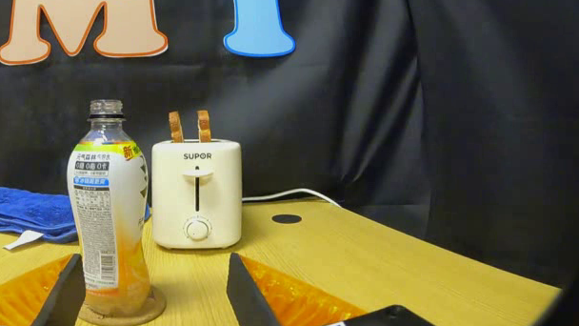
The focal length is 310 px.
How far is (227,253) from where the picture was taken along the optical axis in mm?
406

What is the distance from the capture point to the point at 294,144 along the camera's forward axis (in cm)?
66.5

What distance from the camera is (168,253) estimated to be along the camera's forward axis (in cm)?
38.5

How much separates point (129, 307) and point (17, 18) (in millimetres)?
672

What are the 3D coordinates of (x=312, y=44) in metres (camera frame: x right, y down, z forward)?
(0.069, -0.287, 0.636)

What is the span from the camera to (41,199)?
0.456 metres

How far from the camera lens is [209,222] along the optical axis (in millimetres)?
386

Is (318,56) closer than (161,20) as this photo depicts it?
No

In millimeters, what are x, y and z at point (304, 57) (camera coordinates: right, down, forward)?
(45, -252, 636)

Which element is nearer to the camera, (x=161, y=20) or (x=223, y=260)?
(x=223, y=260)

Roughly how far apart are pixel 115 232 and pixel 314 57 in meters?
0.579

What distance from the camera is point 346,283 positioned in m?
0.324

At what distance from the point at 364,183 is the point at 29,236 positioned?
2.233 feet

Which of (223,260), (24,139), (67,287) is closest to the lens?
(67,287)

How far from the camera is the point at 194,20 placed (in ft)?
1.826

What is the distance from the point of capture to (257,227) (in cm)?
52.2

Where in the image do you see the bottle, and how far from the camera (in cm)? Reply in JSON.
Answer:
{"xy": [109, 207], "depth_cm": 18.1}

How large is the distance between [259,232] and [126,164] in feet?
1.127
